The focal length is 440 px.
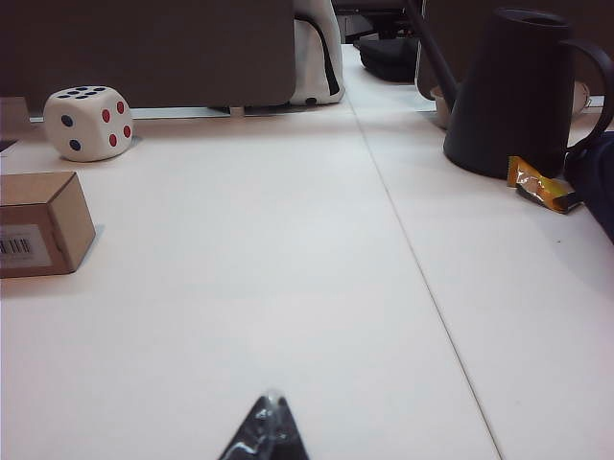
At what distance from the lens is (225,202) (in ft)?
1.570

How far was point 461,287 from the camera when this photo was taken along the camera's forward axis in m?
0.349

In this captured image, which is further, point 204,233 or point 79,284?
point 204,233

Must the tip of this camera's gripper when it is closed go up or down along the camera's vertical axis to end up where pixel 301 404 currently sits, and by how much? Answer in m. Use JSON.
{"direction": "down", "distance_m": 0.067}

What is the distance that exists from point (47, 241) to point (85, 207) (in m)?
0.059

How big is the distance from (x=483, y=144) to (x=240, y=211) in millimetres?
296

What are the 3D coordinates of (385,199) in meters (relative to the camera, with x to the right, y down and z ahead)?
(0.080, -0.032, 0.478)

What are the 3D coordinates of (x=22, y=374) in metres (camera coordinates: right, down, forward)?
(-0.185, 0.093, 0.279)

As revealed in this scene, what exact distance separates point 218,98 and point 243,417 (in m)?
0.580

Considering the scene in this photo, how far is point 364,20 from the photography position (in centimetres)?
332.7

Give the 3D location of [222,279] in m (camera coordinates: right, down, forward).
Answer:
(-0.075, 0.042, 0.362)

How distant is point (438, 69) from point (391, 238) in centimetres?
31.8

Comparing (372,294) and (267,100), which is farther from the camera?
(267,100)

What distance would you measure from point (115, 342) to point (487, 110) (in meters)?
0.448

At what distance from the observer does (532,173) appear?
1.587 ft

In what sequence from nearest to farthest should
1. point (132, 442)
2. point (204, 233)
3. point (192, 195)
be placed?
1. point (132, 442)
2. point (204, 233)
3. point (192, 195)

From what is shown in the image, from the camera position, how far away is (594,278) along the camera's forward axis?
35.7 cm

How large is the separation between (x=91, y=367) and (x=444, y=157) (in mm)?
470

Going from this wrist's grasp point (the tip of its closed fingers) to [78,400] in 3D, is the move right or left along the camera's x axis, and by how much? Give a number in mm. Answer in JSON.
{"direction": "left", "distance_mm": 132}

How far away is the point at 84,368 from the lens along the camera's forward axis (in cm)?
28.3

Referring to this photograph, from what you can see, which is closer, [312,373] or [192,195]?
[312,373]

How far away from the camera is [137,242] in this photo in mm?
411

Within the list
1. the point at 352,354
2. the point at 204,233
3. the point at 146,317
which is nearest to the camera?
the point at 352,354

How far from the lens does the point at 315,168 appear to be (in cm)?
55.5

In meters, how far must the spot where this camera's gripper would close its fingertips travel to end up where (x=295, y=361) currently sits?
0.197

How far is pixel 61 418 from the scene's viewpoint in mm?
252

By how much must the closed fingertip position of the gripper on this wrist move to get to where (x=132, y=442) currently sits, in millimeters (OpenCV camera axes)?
(-89, 80, 143)
